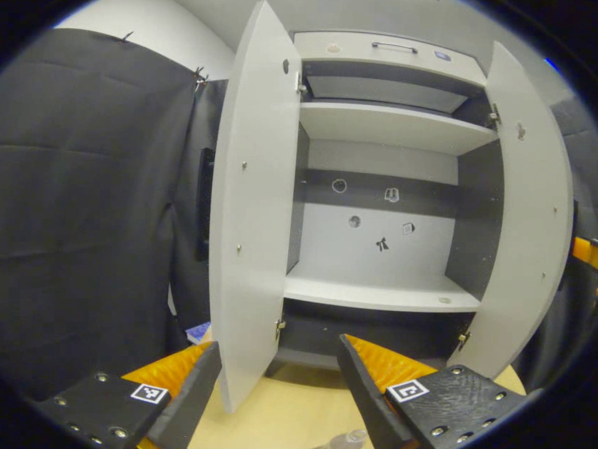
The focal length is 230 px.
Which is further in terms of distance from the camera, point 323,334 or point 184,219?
point 184,219

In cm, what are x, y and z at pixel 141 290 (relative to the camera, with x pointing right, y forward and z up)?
(-67.3, 78.0, -32.8)

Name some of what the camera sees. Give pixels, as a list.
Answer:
- clear plastic bottle (346, 442)

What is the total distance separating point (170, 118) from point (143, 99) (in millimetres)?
202

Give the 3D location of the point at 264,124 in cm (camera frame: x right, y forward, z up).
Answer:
(-4.2, 27.4, 15.1)

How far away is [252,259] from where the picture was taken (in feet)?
0.926

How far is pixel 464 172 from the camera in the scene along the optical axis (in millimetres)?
567

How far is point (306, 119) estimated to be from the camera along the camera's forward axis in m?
0.531

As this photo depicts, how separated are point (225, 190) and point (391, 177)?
2.005ft

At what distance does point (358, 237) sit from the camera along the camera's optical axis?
71.5cm

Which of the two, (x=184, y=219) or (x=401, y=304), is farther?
(x=184, y=219)

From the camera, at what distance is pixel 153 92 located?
76.5 centimetres

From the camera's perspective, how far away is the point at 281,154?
0.357 metres

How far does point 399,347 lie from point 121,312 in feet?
3.385

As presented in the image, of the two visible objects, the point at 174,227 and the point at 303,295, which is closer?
the point at 303,295

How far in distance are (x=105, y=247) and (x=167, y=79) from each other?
100.0 cm

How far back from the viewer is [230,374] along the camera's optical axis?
23.6 centimetres

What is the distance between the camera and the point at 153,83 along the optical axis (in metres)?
0.743
